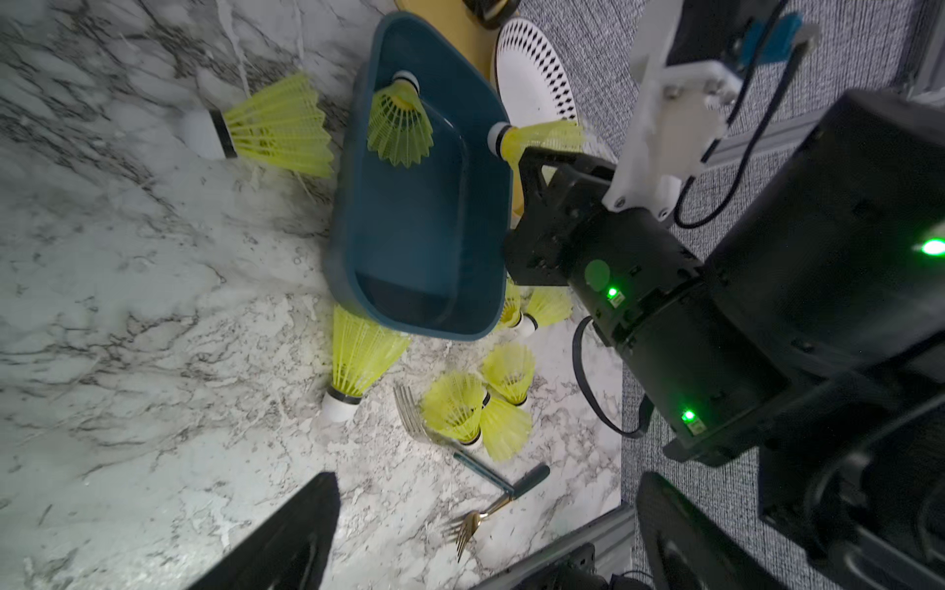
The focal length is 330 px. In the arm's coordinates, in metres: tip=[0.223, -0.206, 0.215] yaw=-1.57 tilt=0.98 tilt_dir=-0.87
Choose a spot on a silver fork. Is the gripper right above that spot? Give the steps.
Silver fork: pixel (415, 427)
Where the gripper would land: (260, 398)
Gap right in the picture: about 0.130 m
Gap up in the picture: about -0.041 m
Picture right, in the arm's axes = (cos(yaw), sin(yaw)) = (cos(-1.57), sin(-1.57)) = (0.001, -1.000)
Picture up, in the arm's axes = (-sin(yaw), cos(yaw)) = (1.000, 0.001)
Move = gap right * picture right + gap up * picture up = 0.130 * (0.001, -1.000) + (-0.041) * (1.000, 0.001) = (-0.041, -0.130) m
New position = tip + move = (0.223, -0.206) + (-0.041, -0.130) = (0.182, -0.336) m
Distance to move = sqrt((-0.041)^2 + (-0.130)^2) = 0.136 m
Lined up (within 0.02 m)? 0.136 >= 0.02, so no
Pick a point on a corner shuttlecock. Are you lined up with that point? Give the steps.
Corner shuttlecock: pixel (398, 121)
Where the gripper would land: (260, 398)
Gap right in the picture: about 0.091 m
Gap up in the picture: about 0.223 m
Picture right, in the arm's axes = (cos(yaw), sin(yaw)) = (cos(-1.57), sin(-1.57)) = (0.001, -1.000)
Picture up, in the arm's axes = (-sin(yaw), cos(yaw)) = (1.000, 0.001)
Move = gap right * picture right + gap up * picture up = 0.091 * (0.001, -1.000) + 0.223 * (1.000, 0.001) = (0.223, -0.091) m
New position = tip + move = (0.223, -0.206) + (0.223, -0.091) = (0.446, -0.297) m
Distance to move = sqrt(0.223^2 + (-0.091)^2) = 0.241 m
Lined up (within 0.02 m)? 0.241 >= 0.02, so no
